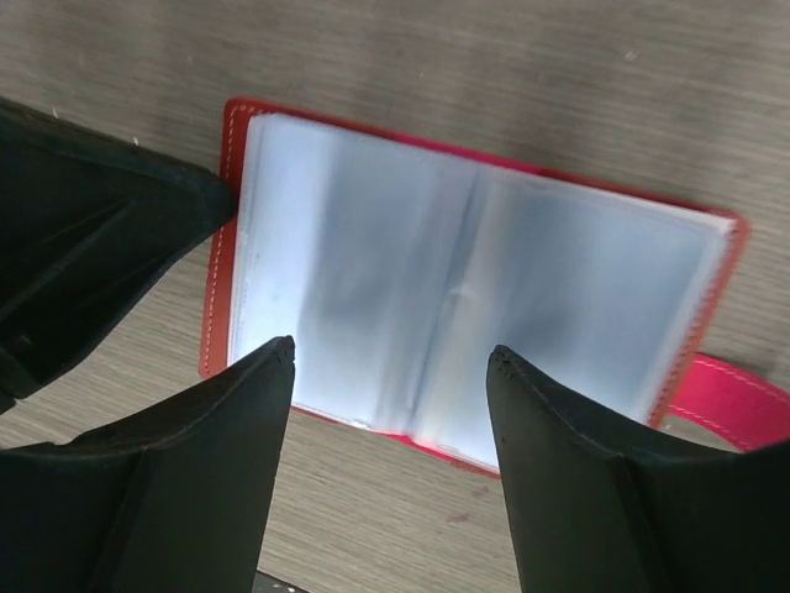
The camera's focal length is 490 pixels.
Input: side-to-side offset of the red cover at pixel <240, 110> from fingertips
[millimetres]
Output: left 49 mm
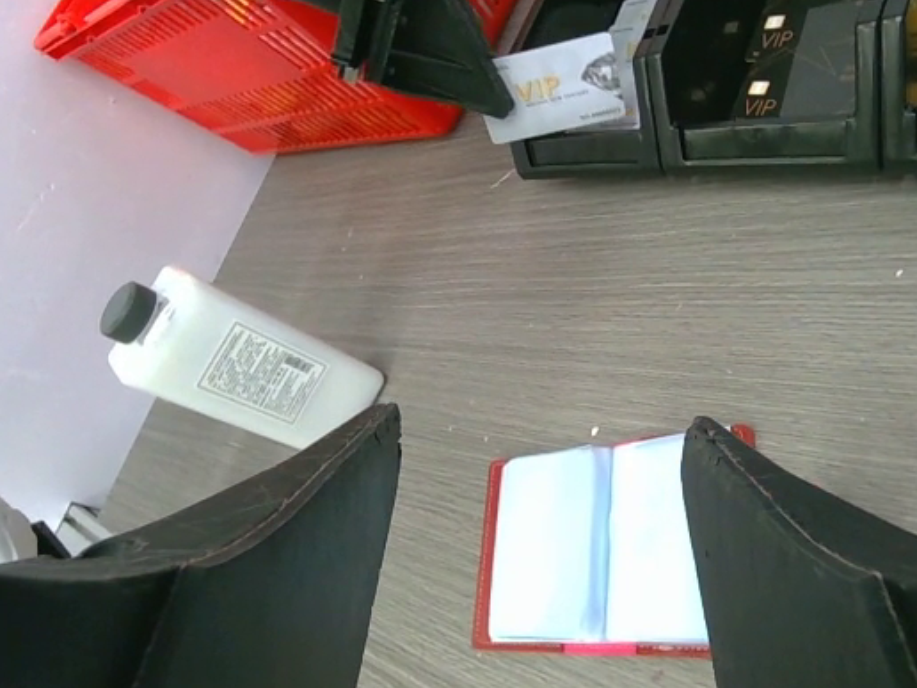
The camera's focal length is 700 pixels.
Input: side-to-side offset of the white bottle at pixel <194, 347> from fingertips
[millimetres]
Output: left 211 mm
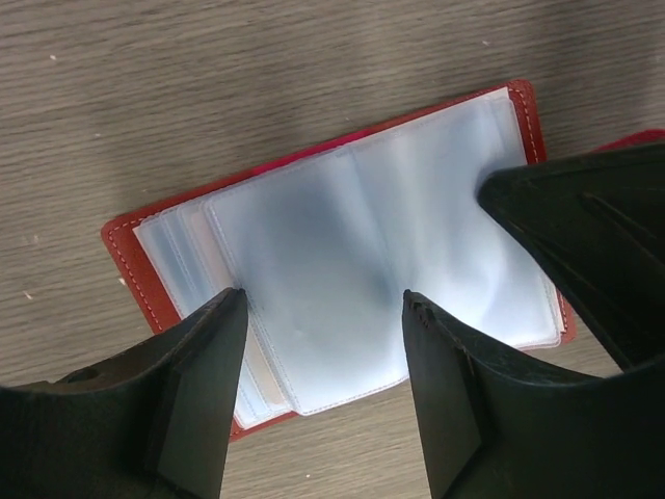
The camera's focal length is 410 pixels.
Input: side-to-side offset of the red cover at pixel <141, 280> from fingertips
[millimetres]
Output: left 69 mm
